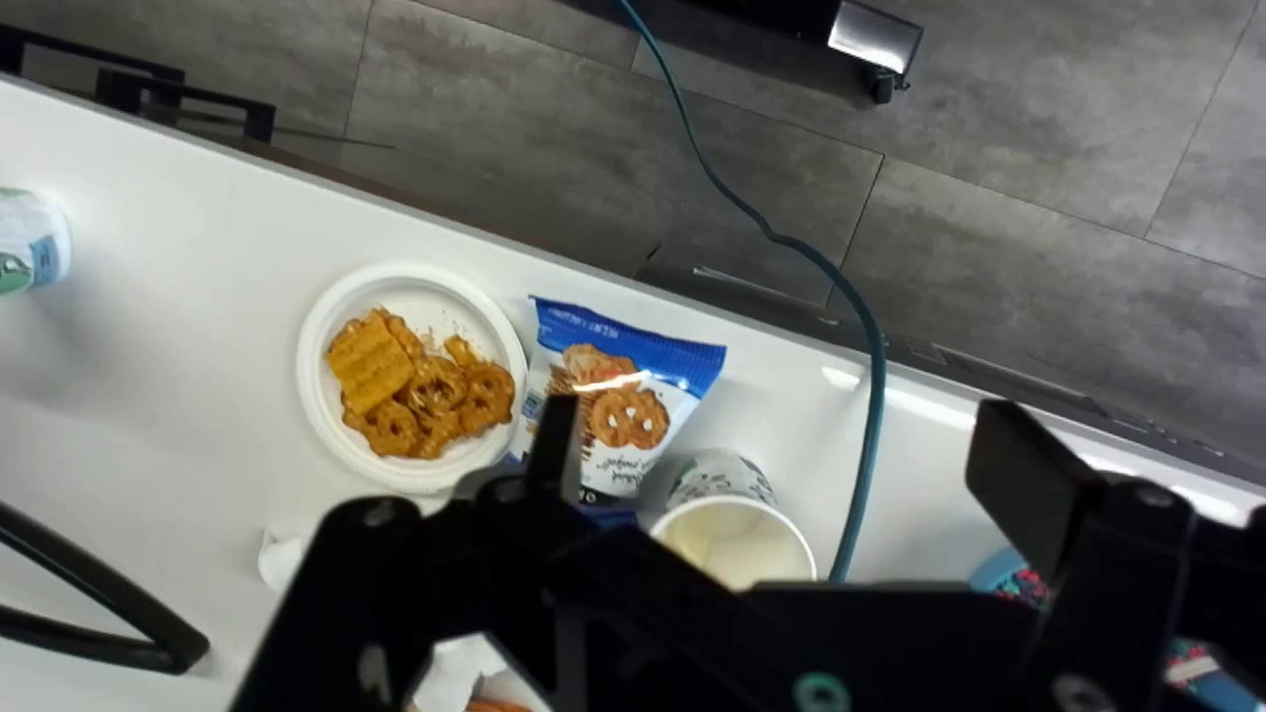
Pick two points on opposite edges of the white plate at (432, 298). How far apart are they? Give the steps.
Actual size ≈ 14.8 cm
Opposite edges: (362, 475), (456, 276)
Size in pixels = √((456 − 362)² + (475 − 276)²) = 220 px
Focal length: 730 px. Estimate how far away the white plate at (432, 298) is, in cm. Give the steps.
Depth = focal length × actual size / size in pixels = 730 × 14.8 / 220 = 49.1 cm
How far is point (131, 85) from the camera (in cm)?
59.7
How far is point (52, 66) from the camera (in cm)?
65.7
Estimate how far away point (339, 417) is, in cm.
48.3
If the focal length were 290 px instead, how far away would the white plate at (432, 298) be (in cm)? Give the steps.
Depth = focal length × actual size / size in pixels = 290 × 14.8 / 220 = 19.5 cm
